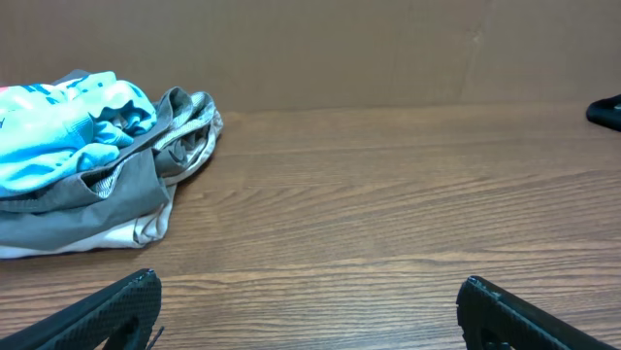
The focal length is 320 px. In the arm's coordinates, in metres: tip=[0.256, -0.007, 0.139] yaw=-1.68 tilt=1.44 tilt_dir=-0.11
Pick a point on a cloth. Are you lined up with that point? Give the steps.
Cloth: at (70, 121)
Where the gripper would land if it went straight down: below the image
Error right in the image ≈ -0.218 m
Error up in the image ≈ 0.200 m
Image right, in the arm's axes = (cos(yaw), sin(yaw)) = (cos(-1.68), sin(-1.68)) = (-0.109, -0.994)
Image up, in the arm's axes = (-sin(yaw), cos(yaw)) = (0.994, -0.109)
Move = error right * image right + error up * image up = -0.218 * (-0.109, -0.994) + 0.200 * (0.994, -0.109) = (0.223, 0.195) m
New position = tip + move = (0.256, -0.007) + (0.223, 0.195) = (0.479, 0.188) m
Distance to move = sqrt(0.223^2 + 0.195^2) = 0.296 m
Lined up (within 0.02 m)? 0.296 >= 0.02, so no
